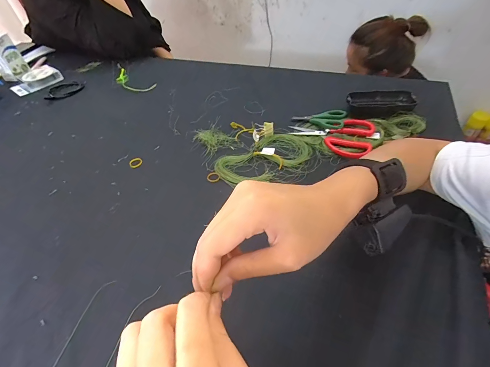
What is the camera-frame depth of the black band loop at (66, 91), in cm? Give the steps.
Opposite edges: (44, 98), (84, 84)
Real size parallel to the image plane: about 10.6 cm
Size in the image = sqrt((84 - 44)^2 + (98 - 84)^2) = 42 px
Focal length: about 260 px
Depth = focal length * real size / size in the image = 260 * 10.6 / 42 = 65.6 cm
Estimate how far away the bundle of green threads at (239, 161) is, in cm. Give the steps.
Opposite edges: (220, 179), (306, 141)
Real size parallel to the image plane: about 15.2 cm
Size in the image = sqrt((306 - 220)^2 + (179 - 141)^2) = 94 px
Depth = focal length * real size / size in the image = 260 * 15.2 / 94 = 42.0 cm
